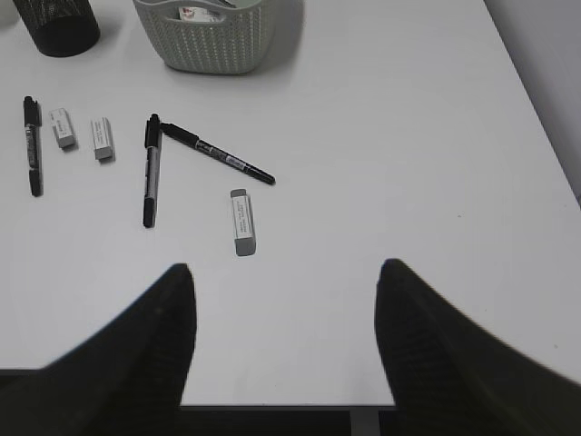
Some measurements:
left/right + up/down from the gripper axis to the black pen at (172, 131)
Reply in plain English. You'd move 11.3 cm left and 5.2 cm down.
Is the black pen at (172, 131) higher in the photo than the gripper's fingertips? Yes.
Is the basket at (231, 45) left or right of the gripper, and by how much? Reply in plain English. From here, 5.3 cm left.
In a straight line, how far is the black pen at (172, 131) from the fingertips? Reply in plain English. Around 37.6 cm, I'd say.
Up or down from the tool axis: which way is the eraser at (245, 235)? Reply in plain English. Shift down.
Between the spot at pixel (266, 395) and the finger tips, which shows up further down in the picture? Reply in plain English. The spot at pixel (266, 395) is further down in the picture.
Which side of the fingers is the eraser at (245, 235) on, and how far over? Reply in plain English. Approximately 3.2 cm left.
